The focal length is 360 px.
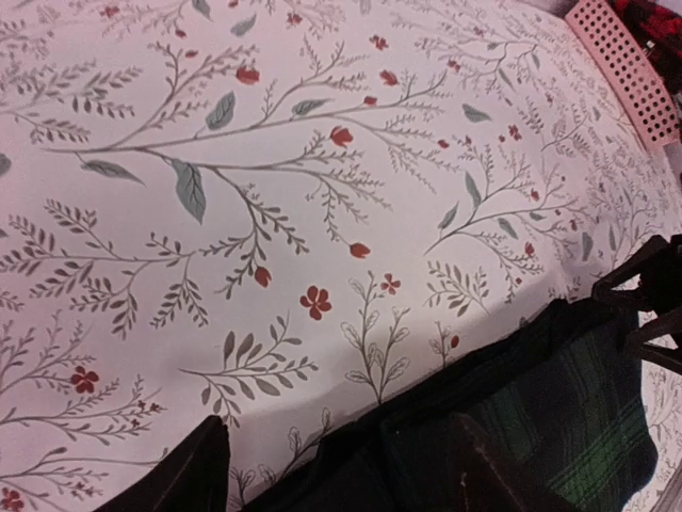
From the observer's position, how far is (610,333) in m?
0.198

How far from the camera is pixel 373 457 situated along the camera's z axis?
0.149 metres

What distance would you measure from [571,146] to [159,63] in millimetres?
386

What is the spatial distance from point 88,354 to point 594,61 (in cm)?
71.4

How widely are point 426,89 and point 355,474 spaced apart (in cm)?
26.5

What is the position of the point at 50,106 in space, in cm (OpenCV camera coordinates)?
(-17.7, -8.9, 16.3)

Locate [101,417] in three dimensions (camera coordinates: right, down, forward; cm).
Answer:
(-11.5, 8.1, 13.8)

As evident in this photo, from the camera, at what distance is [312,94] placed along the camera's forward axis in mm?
224

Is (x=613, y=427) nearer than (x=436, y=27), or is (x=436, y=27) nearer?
(x=613, y=427)

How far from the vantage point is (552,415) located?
0.162 meters

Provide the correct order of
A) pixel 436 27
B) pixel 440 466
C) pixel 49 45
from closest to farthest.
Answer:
pixel 440 466 < pixel 49 45 < pixel 436 27

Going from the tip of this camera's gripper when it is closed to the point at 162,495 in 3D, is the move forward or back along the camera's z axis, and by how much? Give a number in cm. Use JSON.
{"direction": "back", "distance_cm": 3.9}

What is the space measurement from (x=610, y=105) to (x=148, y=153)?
58.2 centimetres

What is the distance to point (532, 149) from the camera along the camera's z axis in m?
0.290

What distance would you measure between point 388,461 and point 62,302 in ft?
0.578

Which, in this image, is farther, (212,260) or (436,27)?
(436,27)

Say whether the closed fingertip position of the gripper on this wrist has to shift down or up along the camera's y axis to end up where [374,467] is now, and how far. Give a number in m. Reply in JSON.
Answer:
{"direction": "down", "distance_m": 0.048}

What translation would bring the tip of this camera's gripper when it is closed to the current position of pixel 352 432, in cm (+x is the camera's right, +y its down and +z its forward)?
(0.7, 3.9, 7.3)

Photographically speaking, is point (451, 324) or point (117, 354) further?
point (451, 324)

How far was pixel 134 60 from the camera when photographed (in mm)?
189

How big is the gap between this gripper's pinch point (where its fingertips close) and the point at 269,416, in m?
0.086

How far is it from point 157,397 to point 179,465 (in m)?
0.103

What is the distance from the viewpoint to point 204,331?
16.7 centimetres

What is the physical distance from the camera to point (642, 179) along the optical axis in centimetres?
38.2

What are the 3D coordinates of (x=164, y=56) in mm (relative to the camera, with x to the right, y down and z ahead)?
(-114, -128, 197)

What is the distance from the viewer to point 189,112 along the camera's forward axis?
0.193 metres

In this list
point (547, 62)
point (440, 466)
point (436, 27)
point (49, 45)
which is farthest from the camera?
point (547, 62)
